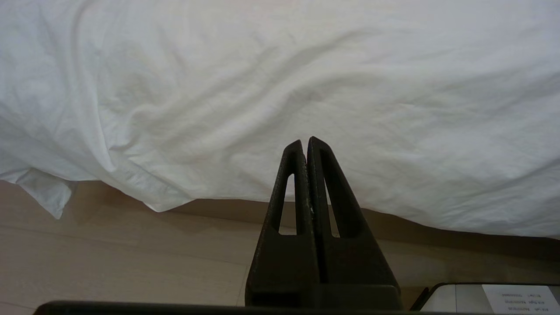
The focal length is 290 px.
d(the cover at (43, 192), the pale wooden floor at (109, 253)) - 24 cm
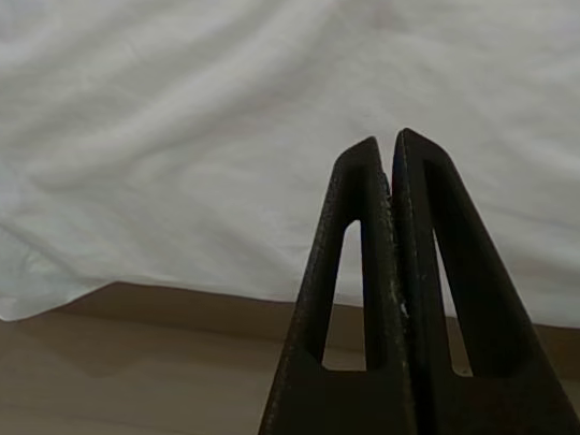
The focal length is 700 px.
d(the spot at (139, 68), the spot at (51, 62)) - 6 cm
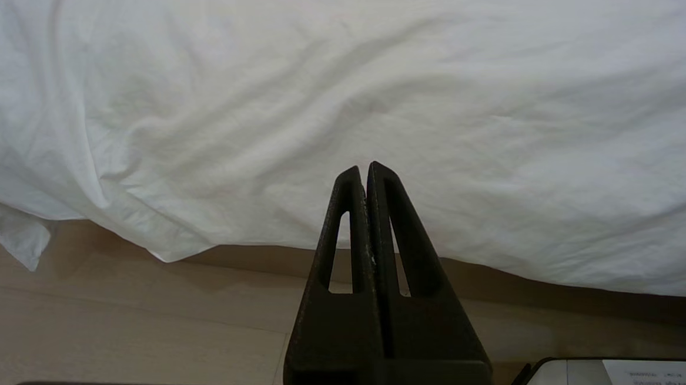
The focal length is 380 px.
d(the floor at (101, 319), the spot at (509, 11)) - 91 cm
